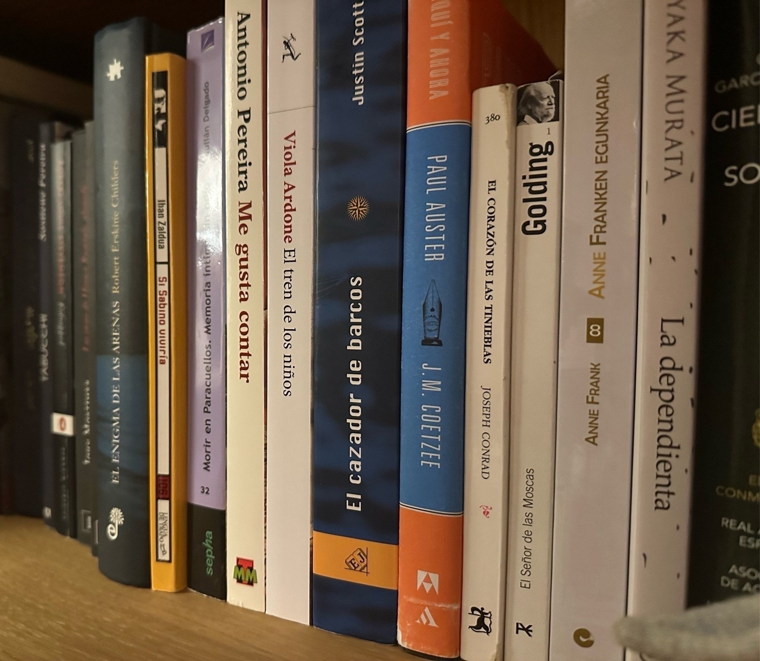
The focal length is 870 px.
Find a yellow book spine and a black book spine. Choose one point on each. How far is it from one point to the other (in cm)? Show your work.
Yellow book spine: pixel (168, 311), depth ≈ 32.5 cm
Black book spine: pixel (123, 299), depth ≈ 33.1 cm
Difference across the image ≈ 1.9 cm
Depth difference = 33.1 - 32.5 = 0.6 cm
Straight-line distance = √(difference across the image² + depth difference²) = √(1.9² + 0.6²) = 2.0 cm
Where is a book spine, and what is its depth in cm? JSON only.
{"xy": [205, 310], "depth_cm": 32.4}
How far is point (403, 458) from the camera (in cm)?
29.0
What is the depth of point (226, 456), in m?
0.320
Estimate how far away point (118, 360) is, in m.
0.333
